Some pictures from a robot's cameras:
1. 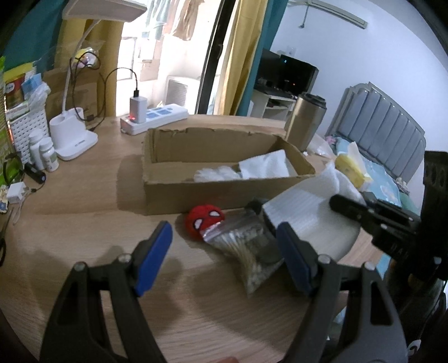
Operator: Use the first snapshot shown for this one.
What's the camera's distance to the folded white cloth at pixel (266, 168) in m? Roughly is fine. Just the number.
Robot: 0.31
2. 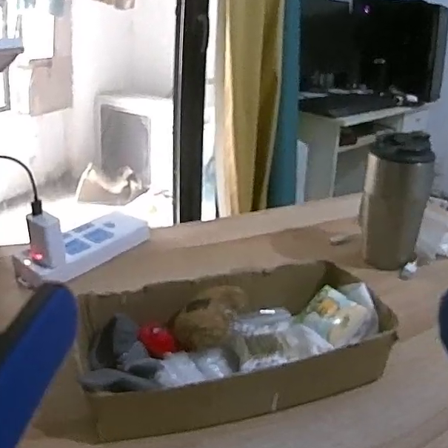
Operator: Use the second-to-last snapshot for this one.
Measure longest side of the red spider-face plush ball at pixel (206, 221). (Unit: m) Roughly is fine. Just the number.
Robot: 0.05
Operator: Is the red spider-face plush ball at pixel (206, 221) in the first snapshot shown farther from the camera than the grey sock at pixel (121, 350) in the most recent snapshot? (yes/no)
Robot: No.
